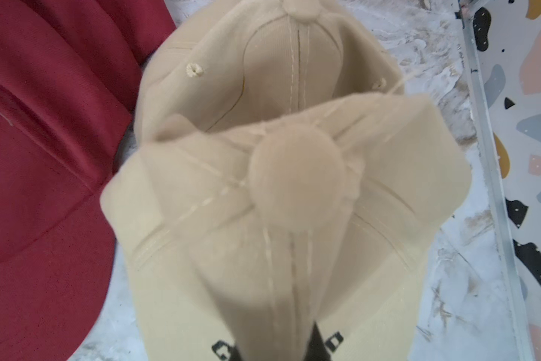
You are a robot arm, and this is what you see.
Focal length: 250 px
The left/right gap between the gripper fingers and the red cap measures 143 millimeters to the left.
The TCP, moving up or down in the tool frame to center on the red cap, needs to go 41 millimeters up.
Along the tool axis, the red cap sits beyond the tool tip by 71 millimeters.
